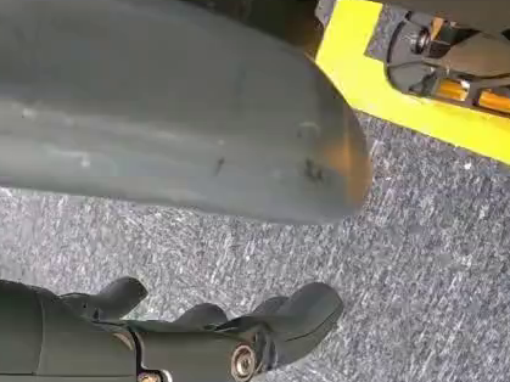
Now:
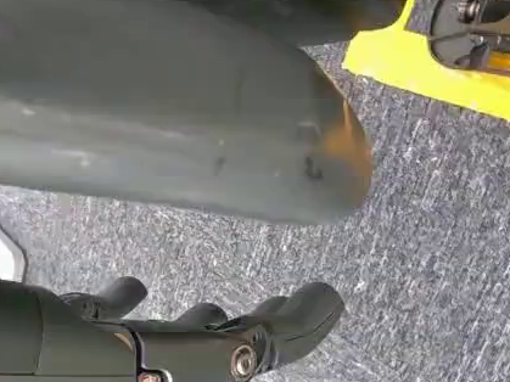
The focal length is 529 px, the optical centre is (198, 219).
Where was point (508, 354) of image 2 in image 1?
[450, 364]
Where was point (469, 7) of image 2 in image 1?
[420, 40]
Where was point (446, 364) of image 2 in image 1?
[394, 373]
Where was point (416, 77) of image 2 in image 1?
[374, 100]
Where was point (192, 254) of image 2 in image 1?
[159, 261]
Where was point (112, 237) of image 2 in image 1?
[82, 242]
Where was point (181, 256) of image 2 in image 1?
[149, 262]
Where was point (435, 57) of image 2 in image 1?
[391, 83]
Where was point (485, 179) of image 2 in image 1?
[433, 199]
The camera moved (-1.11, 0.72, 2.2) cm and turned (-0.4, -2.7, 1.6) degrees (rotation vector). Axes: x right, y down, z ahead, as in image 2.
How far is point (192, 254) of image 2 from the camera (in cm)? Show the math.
Same point in image 1: (159, 261)
Lens distortion: small
With the camera's turn undone = (159, 261) rotated by (0.4, 2.7, -1.6) degrees = (185, 258)
Disparity in x = 185 - 192 = -7 px, too small to triangulate
Estimated depth ~ 78.4 cm
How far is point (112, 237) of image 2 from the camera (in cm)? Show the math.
Same point in image 1: (82, 242)
Lens distortion: small
With the camera's turn undone = (82, 242) rotated by (0.4, 2.7, -1.6) degrees = (109, 241)
Disparity in y = 241 - 237 = 4 px, too small to triangulate
Estimated depth ~ 91.0 cm
